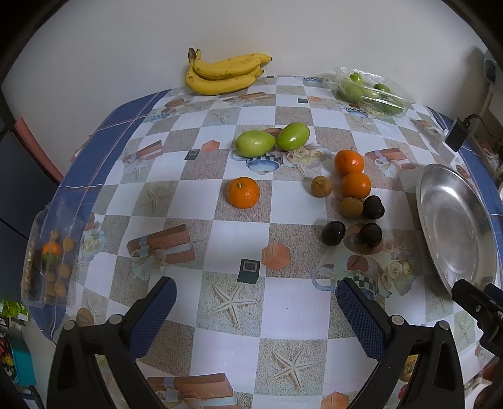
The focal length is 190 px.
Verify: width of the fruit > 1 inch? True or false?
True.

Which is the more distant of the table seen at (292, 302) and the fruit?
fruit

